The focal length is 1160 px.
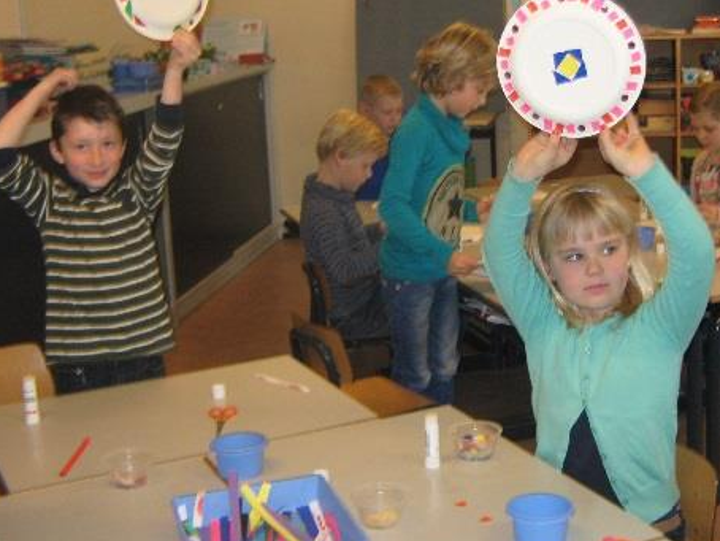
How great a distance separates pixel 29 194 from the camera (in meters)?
2.89

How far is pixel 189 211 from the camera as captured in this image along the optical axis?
6160 millimetres

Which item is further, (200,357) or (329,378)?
(200,357)

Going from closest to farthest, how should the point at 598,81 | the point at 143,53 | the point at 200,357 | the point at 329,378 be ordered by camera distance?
the point at 598,81
the point at 329,378
the point at 200,357
the point at 143,53

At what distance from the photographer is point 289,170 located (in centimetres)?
824

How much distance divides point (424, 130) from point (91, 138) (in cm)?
106

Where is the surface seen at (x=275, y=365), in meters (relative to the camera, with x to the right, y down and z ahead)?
(-0.21, 0.23, 2.88)

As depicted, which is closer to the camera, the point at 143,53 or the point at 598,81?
the point at 598,81

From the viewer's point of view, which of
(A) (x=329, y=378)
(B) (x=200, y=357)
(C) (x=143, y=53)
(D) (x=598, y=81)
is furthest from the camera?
(C) (x=143, y=53)

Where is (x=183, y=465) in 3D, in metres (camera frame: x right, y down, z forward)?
(-0.34, 0.37, 2.26)

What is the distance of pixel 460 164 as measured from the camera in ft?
12.2

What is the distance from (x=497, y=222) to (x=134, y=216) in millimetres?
1163

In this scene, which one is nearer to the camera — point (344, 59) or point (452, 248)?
point (452, 248)

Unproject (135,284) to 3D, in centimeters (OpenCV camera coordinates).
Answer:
(-56, 4, 297)

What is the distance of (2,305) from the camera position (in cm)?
430

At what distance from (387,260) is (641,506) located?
169 cm

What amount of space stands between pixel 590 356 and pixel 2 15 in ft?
13.1

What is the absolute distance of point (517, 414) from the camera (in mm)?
3749

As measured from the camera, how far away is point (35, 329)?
4.54 m

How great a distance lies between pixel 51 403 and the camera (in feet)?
8.79

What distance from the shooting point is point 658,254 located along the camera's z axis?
3.75 m

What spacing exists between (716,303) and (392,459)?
1.61 meters

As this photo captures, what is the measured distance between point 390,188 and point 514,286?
1.40 meters
